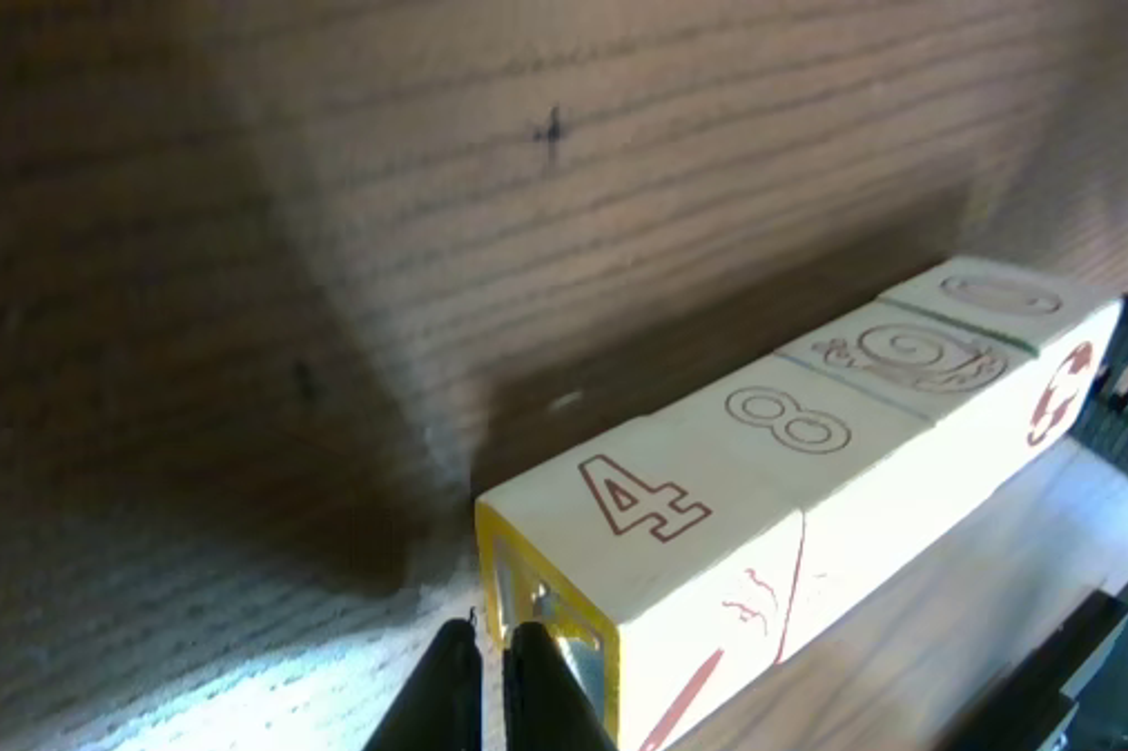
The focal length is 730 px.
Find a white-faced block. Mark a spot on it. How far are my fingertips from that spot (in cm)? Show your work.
Where the fingertips would meet: pixel (487, 659), depth ≈ 9.5 cm
White-faced block: pixel (638, 538), depth ≈ 8.8 cm
Ahead = object depth − fingertip depth = 8.8 − 9.5 = -0.7 cm
Right of the fingertips ≈ 1.9 cm
Down from the fingertips ≈ -1.7 cm
Straight-line distance = √(ahead² + right² + down²) = √((-0.7)² + 1.9² + (-1.7)²) = 2.6 cm
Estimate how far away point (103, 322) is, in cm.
6.3
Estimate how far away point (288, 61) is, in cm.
6.3
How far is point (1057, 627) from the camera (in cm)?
45.0
